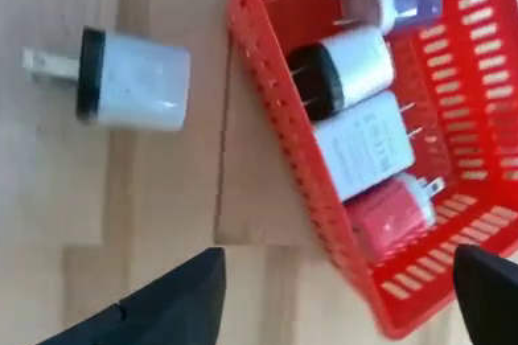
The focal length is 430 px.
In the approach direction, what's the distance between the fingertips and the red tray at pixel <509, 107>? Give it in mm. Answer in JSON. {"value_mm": 109}
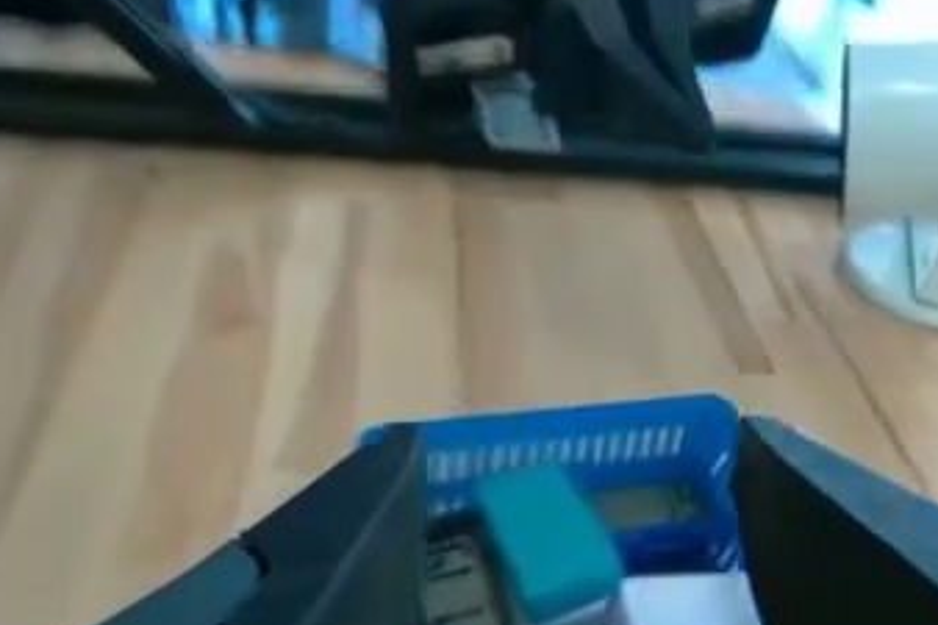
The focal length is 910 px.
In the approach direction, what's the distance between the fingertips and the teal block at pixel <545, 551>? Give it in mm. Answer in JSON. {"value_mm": 169}
